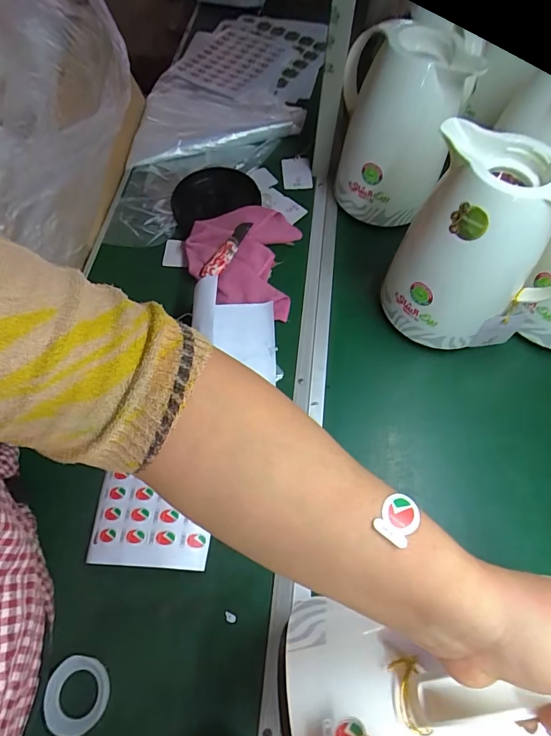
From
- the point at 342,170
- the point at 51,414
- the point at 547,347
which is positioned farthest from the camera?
the point at 342,170

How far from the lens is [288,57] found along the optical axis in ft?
3.129

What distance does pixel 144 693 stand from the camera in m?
0.399

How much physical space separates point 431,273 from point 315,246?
0.240 metres

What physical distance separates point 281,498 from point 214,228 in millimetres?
503

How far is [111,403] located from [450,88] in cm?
57.9

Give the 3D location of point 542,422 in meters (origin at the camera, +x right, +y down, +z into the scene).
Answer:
(0.361, 0.074, 0.564)

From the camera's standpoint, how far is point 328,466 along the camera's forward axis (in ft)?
0.744

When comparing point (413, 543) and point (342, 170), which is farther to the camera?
point (342, 170)

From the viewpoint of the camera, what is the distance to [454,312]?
20.14 inches

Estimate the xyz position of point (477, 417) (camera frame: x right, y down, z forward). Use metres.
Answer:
(0.273, 0.067, 0.562)

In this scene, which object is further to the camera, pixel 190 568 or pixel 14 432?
pixel 190 568

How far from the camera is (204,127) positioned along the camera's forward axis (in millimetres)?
758

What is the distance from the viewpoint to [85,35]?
2.007 ft

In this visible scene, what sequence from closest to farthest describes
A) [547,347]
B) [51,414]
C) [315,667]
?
[51,414], [315,667], [547,347]

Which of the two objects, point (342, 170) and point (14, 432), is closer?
point (14, 432)

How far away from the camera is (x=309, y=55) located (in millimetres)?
929

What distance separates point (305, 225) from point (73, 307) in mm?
548

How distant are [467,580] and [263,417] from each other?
0.129 metres

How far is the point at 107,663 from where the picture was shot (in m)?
0.407

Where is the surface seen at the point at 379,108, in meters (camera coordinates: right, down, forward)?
(0.151, -0.376, 0.603)

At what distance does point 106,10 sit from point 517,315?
28.73 inches

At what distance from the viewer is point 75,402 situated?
0.205 metres
